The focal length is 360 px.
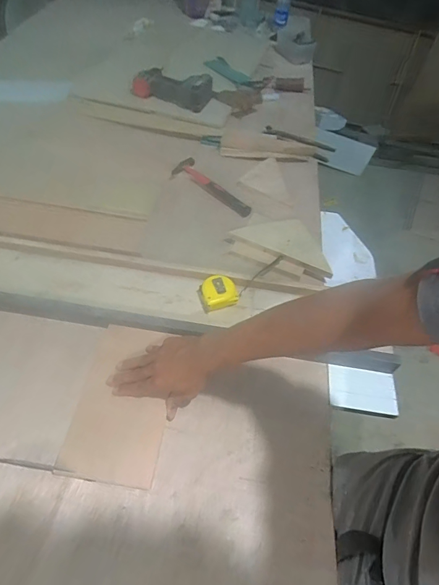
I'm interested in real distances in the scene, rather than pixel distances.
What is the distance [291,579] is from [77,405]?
1.305 feet

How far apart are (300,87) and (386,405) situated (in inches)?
53.92

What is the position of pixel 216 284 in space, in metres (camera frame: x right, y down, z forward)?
(-0.007, -0.015, 0.718)

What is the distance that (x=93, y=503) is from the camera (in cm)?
51.6

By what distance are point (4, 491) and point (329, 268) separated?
0.701 meters

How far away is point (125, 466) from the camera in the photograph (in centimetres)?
54.1

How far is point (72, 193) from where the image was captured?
102.1 cm

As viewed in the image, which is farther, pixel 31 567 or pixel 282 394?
pixel 282 394

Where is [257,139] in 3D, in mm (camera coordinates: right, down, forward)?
(115, -463, 1094)

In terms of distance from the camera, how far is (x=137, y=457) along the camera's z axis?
1.813 feet

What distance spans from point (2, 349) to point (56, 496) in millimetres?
270

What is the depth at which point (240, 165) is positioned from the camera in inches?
42.62

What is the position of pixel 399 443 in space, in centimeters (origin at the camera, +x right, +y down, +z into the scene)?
(37.2, 31.1, 74.5)

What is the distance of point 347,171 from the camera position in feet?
8.598

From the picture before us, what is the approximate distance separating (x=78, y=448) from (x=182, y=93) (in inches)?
46.49

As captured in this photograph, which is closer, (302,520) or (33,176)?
(302,520)

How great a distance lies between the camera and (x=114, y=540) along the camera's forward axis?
0.489 m

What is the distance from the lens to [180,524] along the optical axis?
509mm

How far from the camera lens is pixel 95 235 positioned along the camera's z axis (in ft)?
2.820

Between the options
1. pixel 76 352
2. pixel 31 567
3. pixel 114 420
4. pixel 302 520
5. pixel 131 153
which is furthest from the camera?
pixel 131 153

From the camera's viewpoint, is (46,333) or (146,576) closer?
(146,576)

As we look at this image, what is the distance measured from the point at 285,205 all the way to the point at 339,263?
0.229 meters

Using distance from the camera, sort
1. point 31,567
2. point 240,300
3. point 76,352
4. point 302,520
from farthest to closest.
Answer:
point 240,300 > point 76,352 > point 302,520 > point 31,567
